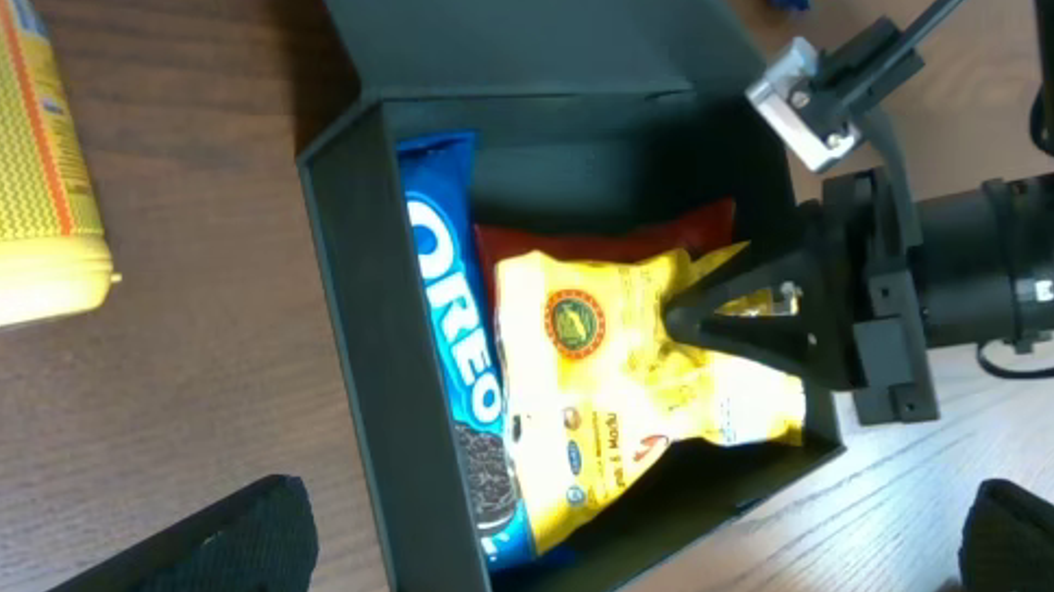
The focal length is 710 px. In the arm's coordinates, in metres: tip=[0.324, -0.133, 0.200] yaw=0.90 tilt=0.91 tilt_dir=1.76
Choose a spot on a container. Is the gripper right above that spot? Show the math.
Container: pixel (536, 31)
Spot straight below the gripper: (256, 436)
Offset right in the picture ≈ 0.065 m
Offset up in the picture ≈ 0.150 m
Picture right, in the arm's axes = (cos(yaw), sin(yaw)) = (cos(0.90), sin(0.90)) = (0.622, 0.783)
Picture up, in the arm's axes = (-sin(yaw), cos(yaw)) = (-0.783, 0.622)
Move = offset right * picture right + offset up * picture up = 0.065 * (0.622, 0.783) + 0.150 * (-0.783, 0.622) = (-0.077, 0.144) m
Goal = tip + move = (0.324, -0.133) + (-0.077, 0.144) = (0.247, 0.011) m
Distance to move = sqrt((-0.077)^2 + 0.144^2) = 0.163 m
Lined up (within 0.02 m)? 0.163 >= 0.02, so no
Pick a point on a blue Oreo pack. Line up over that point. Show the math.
Blue Oreo pack: pixel (436, 155)
Spot straight below the gripper: (256, 436)
Offset right in the picture ≈ 0.045 m
Offset up in the picture ≈ 0.106 m
Picture right, in the arm's axes = (cos(yaw), sin(yaw)) = (cos(0.90), sin(0.90)) = (0.622, 0.783)
Picture up, in the arm's axes = (-sin(yaw), cos(yaw)) = (-0.783, 0.622)
Move = offset right * picture right + offset up * picture up = 0.045 * (0.622, 0.783) + 0.106 * (-0.783, 0.622) = (-0.055, 0.101) m
Goal = tip + move = (0.324, -0.133) + (-0.055, 0.101) = (0.269, -0.032) m
Distance to move = sqrt((-0.055)^2 + 0.101^2) = 0.115 m
Lined up before the move (within 0.02 m)? 0.115 >= 0.02, so no
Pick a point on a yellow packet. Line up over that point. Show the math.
Yellow packet: pixel (619, 392)
Spot straight below the gripper: (256, 436)
Offset right in the picture ≈ 0.122 m
Offset up in the picture ≈ 0.017 m
Picture right, in the arm's axes = (cos(yaw), sin(yaw)) = (cos(0.90), sin(0.90)) = (0.622, 0.783)
Picture up, in the arm's axes = (-sin(yaw), cos(yaw)) = (-0.783, 0.622)
Move = offset right * picture right + offset up * picture up = 0.122 * (0.622, 0.783) + 0.017 * (-0.783, 0.622) = (0.063, 0.106) m
Goal = tip + move = (0.324, -0.133) + (0.063, 0.106) = (0.387, -0.027) m
Distance to move = sqrt(0.063^2 + 0.106^2) = 0.123 m
Lined up before the move (within 0.02 m)? 0.123 >= 0.02, so no
